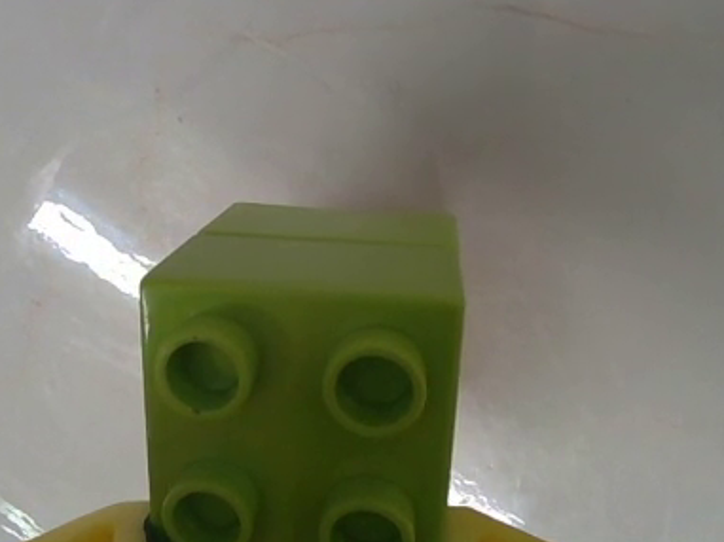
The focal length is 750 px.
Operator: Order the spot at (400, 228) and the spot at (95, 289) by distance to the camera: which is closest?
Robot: spot at (400, 228)
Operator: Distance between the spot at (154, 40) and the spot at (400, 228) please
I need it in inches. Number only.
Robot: 2.7
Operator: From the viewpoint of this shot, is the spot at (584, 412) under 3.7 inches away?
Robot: no
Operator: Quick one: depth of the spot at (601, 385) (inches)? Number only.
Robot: 5.8
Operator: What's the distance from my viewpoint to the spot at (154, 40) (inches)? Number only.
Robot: 5.3
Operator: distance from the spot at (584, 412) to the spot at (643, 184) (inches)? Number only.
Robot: 1.8
